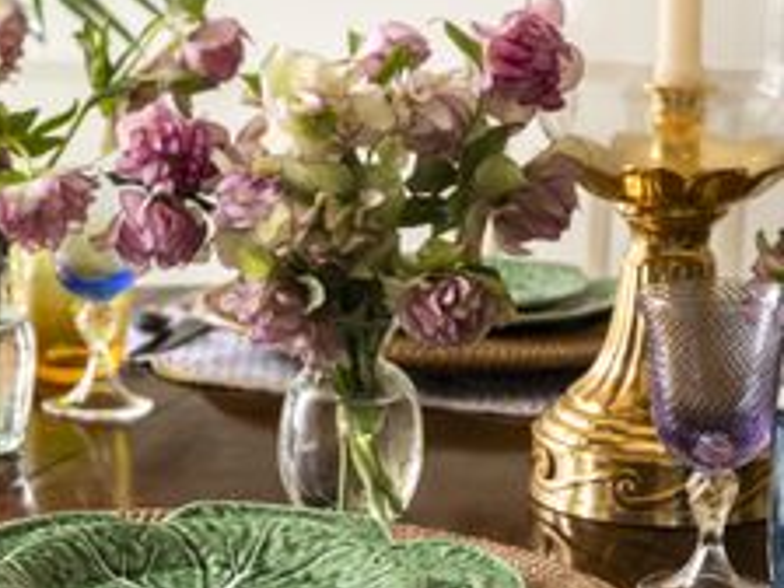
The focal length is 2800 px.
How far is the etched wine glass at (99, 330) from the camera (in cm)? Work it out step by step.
Edge pixels: (110, 251), (96, 425)
Real size ≈ 13.7 cm
Apparent size = sqrt((110 - 96)^2 + (425 - 251)^2) = 175 px
Depth = focal length * real size / apparent size = 2800 * 13.7 / 175 = 219.2 cm
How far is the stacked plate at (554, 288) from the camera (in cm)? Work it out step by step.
Edge pixels: (503, 285), (614, 285)
Real size ≈ 9.5 cm
Apparent size = 614 - 503 = 111 px
Depth = focal length * real size / apparent size = 2800 * 9.5 / 111 = 239.6 cm
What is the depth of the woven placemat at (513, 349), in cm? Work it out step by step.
Edge pixels: (390, 356), (605, 335)
Real size ≈ 17.4 cm
Apparent size = sqrt((605 - 390)^2 + (356 - 335)^2) = 216 px
Depth = focal length * real size / apparent size = 2800 * 17.4 / 216 = 225.6 cm
